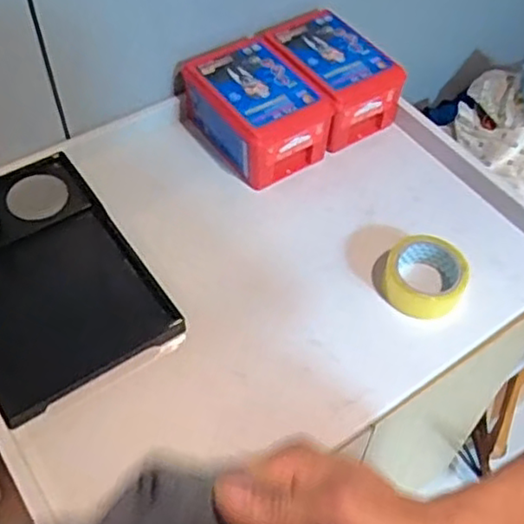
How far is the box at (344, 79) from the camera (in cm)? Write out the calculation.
Edges: (309, 11), (378, 132)
Actual span: about 21.8 cm
Span in pixels = sqrt((378 - 309)^2 + (132 - 11)^2) = 139 px
Focal length: about 660 px
Distance from the camera = focal length * actual span / span in pixels = 660 * 21.8 / 139 = 103.5 cm
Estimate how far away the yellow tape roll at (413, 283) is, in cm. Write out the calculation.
Edges: (380, 278), (469, 278)
Actual span: about 11.5 cm
Span in pixels = 469 - 380 = 89 px
Distance from the camera = focal length * actual span / span in pixels = 660 * 11.5 / 89 = 85.3 cm
